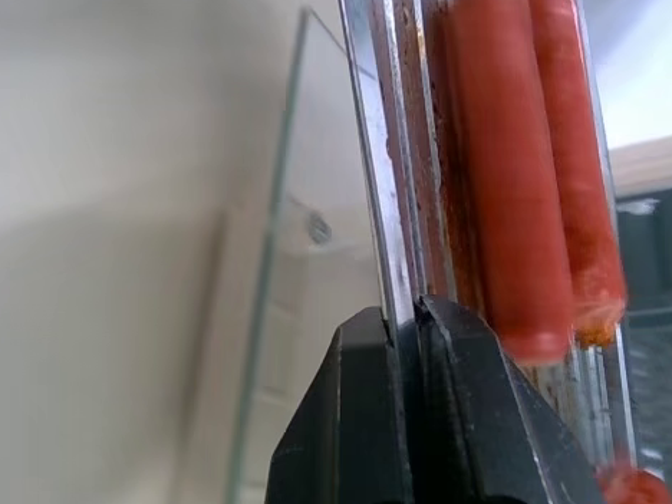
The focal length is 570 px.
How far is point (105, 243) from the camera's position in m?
0.157

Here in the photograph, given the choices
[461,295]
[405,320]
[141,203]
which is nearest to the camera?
[405,320]

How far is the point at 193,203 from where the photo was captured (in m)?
0.184

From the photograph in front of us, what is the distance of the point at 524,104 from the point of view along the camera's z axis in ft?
0.421

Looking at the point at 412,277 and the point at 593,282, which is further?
the point at 593,282

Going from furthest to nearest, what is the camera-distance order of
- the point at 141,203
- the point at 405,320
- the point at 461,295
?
the point at 141,203, the point at 461,295, the point at 405,320

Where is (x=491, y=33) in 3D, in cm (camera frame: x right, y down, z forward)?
(3.6, -5.1, 13.1)

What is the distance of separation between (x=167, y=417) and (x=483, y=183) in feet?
0.350

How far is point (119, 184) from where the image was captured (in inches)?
6.49

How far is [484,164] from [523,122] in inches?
0.51

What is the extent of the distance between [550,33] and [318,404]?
0.399 feet

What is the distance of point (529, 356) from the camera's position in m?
0.124

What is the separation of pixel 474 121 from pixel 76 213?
104mm

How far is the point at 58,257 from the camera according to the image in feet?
0.475

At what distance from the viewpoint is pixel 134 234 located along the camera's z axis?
165 mm

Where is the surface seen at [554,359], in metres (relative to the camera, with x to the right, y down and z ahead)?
(0.050, 0.025, 0.126)

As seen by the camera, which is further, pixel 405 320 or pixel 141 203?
pixel 141 203

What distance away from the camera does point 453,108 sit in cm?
13.3

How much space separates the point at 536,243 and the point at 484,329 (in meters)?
0.055

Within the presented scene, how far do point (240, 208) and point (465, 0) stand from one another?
0.329 ft

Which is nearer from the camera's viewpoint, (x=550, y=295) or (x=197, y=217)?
(x=550, y=295)

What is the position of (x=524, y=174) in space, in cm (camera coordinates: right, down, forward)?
(4.2, -1.7, 12.5)

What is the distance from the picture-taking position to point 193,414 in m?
0.166
